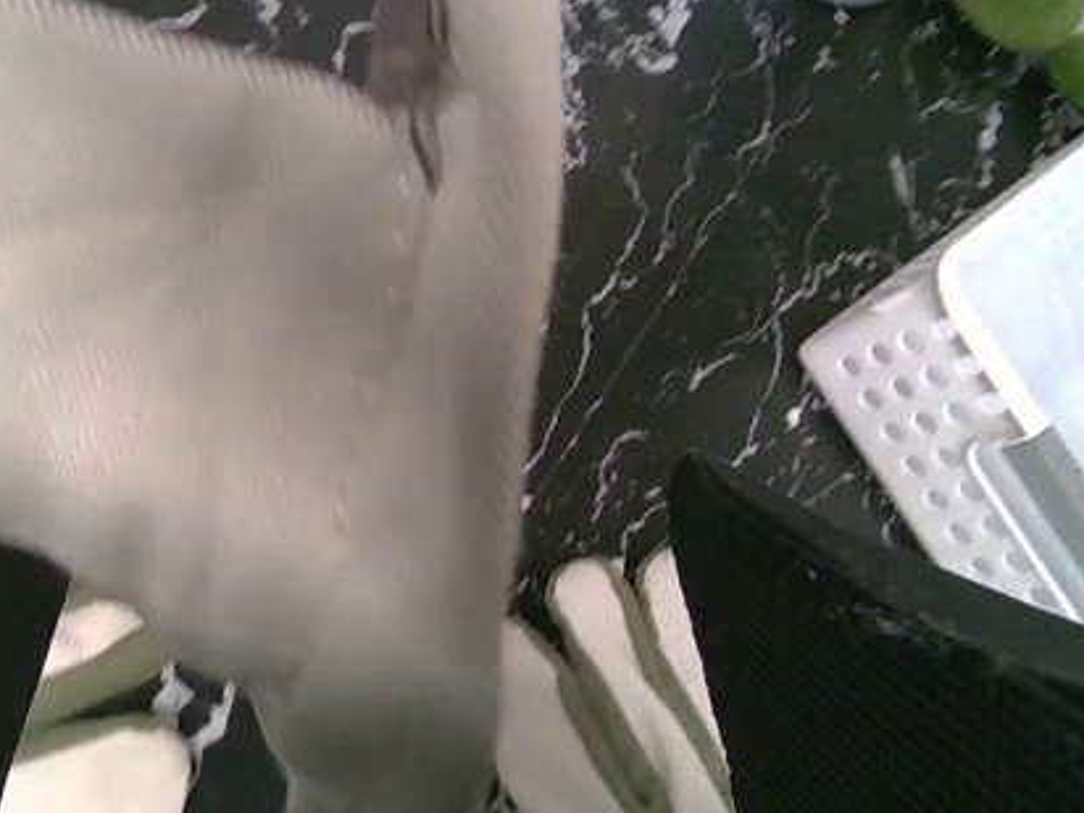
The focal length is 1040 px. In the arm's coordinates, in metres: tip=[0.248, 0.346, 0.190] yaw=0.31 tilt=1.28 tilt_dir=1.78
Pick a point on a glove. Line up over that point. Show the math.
Glove: at (611, 764)
Spot straight below the gripper: (194, 625)
Offset right in the picture ≈ 0.129 m
Offset up in the picture ≈ -0.036 m
Picture right, in the arm's axes = (cos(yaw), sin(yaw)) = (cos(0.31), sin(0.31)) = (0.952, 0.305)
Picture up, in the arm's axes = (-sin(yaw), cos(yaw)) = (-0.305, 0.952)
Move = offset right · picture right + offset up · picture up = 0.129 · (0.952, 0.305) + (-0.036) · (-0.305, 0.952) = (0.134, 0.005) m
Goal = tip + move = (0.248, 0.346) + (0.134, 0.005) = (0.382, 0.351) m
Distance to move = √(0.134² + 0.005²) = 0.134 m
Lined up before the move (within 0.02 m)? 0.134 ≥ 0.02, so no
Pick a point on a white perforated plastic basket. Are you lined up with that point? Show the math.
White perforated plastic basket: at (1043, 485)
Spot straight below the gripper: (194, 625)
Offset right in the picture ≈ 0.260 m
Offset up in the picture ≈ 0.048 m
Picture right, in the arm's axes = (cos(yaw), sin(yaw)) = (cos(0.31), sin(0.31)) = (0.952, 0.305)
Picture up, in the arm's axes = (-sin(yaw), cos(yaw)) = (-0.305, 0.952)
Move = offset right · picture right + offset up · picture up = 0.260 · (0.952, 0.305) + 0.048 · (-0.305, 0.952) = (0.233, 0.125) m
Goal = tip + move = (0.248, 0.346) + (0.233, 0.125) = (0.481, 0.471) m
Distance to move = √(0.233² + 0.125²) = 0.264 m
Lined up (within 0.02 m)? 0.264 ≥ 0.02, so no
